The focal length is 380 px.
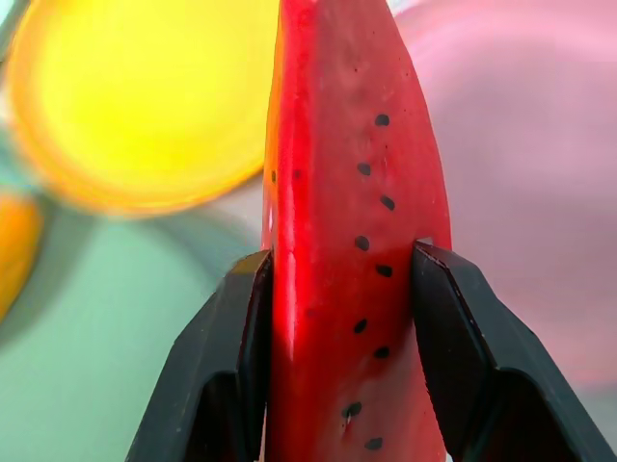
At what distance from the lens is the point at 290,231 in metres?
0.073

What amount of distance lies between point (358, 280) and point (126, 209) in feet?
0.562

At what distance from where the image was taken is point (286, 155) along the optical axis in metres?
0.078

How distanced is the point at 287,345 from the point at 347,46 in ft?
0.223

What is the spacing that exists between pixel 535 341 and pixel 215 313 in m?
0.054

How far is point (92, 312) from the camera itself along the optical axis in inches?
8.27

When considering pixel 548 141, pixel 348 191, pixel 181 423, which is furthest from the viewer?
pixel 548 141

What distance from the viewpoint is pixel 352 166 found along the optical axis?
82 millimetres

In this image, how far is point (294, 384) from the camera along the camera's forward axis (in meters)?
0.069

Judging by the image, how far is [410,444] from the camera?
9.2cm

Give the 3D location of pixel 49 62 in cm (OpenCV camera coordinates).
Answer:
(-17.0, -11.3, 25.2)

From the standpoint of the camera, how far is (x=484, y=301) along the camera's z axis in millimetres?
68

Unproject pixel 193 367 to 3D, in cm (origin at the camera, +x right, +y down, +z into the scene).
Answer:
(-1.7, 2.2, 6.0)

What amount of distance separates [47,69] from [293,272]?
27.2 cm

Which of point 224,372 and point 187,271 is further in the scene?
point 187,271

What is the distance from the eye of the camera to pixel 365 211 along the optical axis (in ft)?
0.270

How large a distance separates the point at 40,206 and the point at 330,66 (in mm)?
228

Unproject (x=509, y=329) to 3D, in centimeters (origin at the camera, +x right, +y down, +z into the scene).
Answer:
(3.5, 1.7, 6.4)

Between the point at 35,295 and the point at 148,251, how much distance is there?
72 mm

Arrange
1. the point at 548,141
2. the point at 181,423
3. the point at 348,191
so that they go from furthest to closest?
the point at 548,141 → the point at 348,191 → the point at 181,423

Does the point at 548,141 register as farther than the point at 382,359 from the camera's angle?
Yes

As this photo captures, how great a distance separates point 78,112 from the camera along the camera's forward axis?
0.784 feet

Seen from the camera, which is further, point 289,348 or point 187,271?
point 187,271
